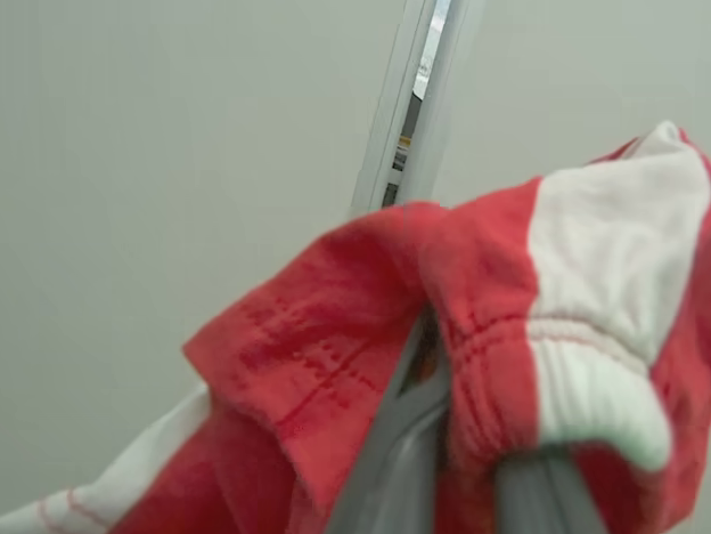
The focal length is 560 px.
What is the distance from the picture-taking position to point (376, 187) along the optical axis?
0.58 meters

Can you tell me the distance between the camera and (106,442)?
0.57 metres

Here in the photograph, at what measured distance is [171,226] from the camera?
1.830ft

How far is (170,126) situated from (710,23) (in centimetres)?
58.9

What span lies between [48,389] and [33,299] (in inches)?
3.27

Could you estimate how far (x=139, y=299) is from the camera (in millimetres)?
562

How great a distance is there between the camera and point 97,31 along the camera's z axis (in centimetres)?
52.8

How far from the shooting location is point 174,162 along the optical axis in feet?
1.81

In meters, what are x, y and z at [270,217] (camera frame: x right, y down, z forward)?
(-0.079, -0.047, 0.569)

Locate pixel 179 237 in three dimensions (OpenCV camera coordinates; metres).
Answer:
(-0.159, -0.026, 0.560)

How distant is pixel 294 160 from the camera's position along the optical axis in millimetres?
565

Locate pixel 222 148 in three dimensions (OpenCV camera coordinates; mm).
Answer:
(-119, -108, 555)

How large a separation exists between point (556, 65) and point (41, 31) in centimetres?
47.1

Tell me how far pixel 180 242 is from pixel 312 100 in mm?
181

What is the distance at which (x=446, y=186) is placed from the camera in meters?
0.58

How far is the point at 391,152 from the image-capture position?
577 mm

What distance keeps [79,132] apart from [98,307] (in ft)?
0.50

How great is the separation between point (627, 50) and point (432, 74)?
224mm
